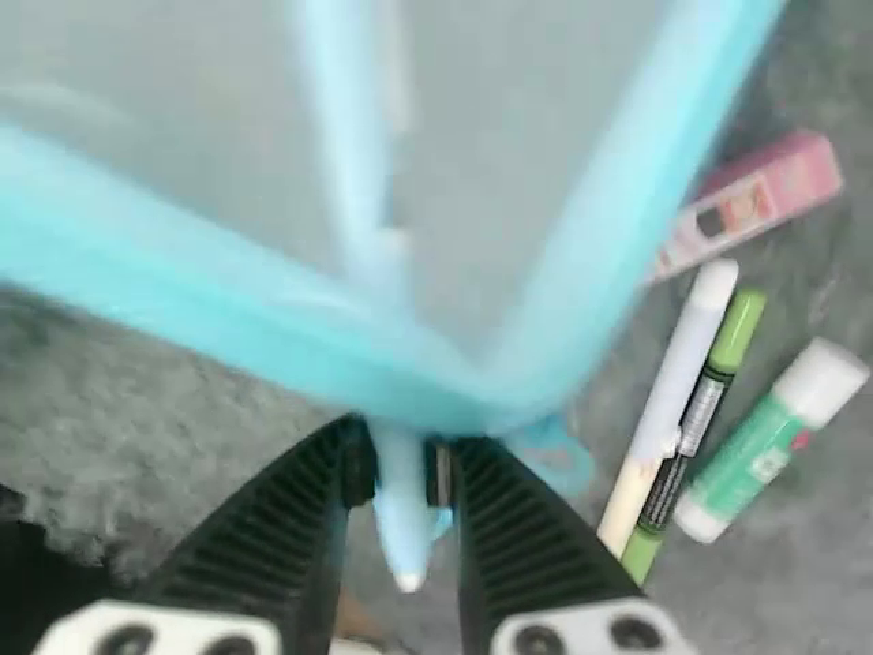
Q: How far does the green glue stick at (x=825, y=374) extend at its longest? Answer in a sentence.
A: That's around 8.5 cm.
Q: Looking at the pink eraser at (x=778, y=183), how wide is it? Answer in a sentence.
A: That'd be about 2.1 cm.
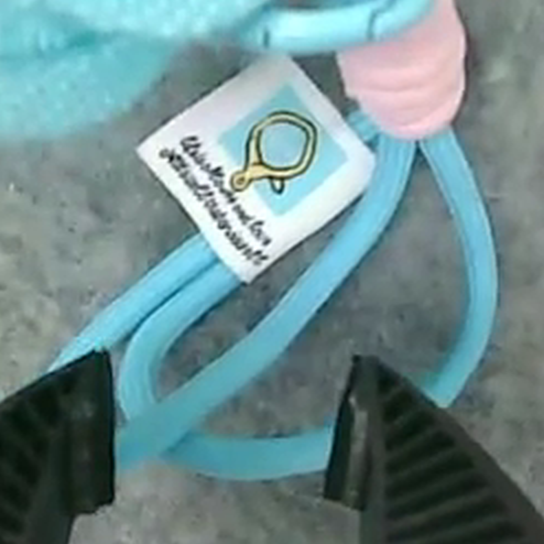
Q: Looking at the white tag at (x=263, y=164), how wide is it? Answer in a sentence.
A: That'd be about 3.0 cm.
